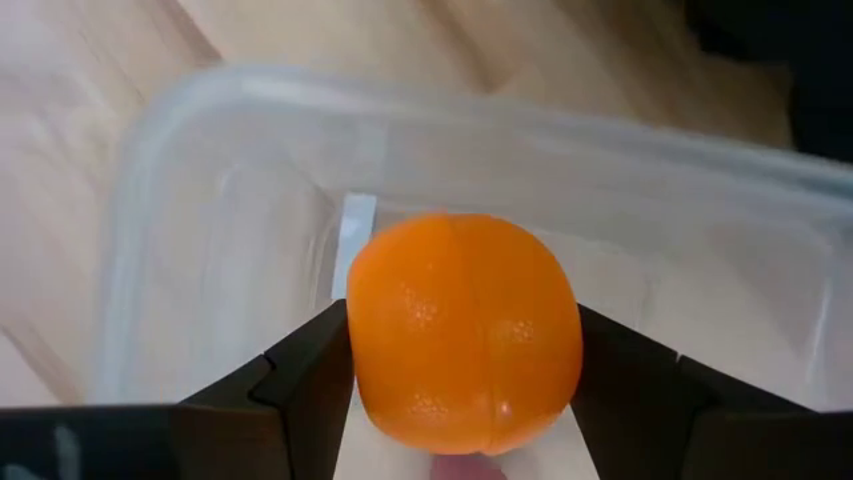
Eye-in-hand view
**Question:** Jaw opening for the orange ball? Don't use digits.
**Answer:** Forty-three millimetres

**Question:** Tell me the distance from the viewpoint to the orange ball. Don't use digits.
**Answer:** Seventy-five millimetres

